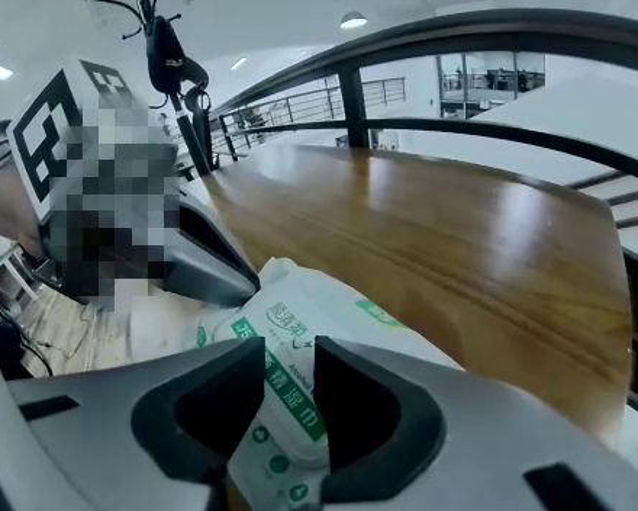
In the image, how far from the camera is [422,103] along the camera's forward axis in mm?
5591

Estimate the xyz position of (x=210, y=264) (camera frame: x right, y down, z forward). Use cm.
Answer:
(-6.9, 0.7, 13.0)

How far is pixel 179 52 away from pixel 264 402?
0.932 meters

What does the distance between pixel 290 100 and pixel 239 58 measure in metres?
1.560

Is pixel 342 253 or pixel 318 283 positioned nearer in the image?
pixel 318 283

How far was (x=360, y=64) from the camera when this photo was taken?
0.471m

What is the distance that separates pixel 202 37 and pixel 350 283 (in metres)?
4.718

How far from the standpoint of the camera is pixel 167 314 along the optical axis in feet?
0.661

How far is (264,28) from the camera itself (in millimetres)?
2752

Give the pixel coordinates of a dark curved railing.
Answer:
[503,41]

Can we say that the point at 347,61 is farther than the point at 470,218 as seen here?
Yes

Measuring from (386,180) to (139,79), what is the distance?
4.830m

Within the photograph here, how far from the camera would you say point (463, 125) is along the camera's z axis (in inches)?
16.06

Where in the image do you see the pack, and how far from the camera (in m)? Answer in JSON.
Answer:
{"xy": [322, 304], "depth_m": 0.142}

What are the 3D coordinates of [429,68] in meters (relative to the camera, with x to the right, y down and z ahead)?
(3.398, -5.187, 4.761)

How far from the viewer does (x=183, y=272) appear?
11.7 cm

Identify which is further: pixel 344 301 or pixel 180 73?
pixel 180 73

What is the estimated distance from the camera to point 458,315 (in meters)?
0.162

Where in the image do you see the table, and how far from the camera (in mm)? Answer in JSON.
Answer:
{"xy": [476, 237], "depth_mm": 223}

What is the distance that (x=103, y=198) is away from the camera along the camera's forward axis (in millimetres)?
80
